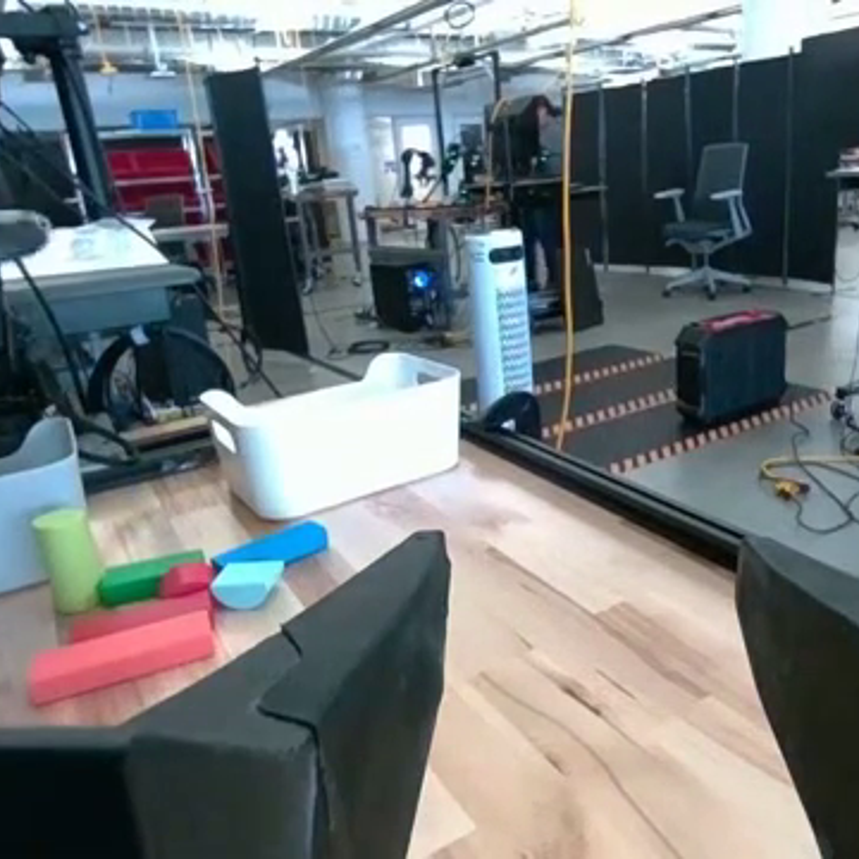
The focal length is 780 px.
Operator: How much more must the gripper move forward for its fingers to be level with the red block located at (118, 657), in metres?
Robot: I'd say 0.249 metres.
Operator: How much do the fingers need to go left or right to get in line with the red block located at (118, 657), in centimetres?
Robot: 22.9 centimetres to the left, more or less.
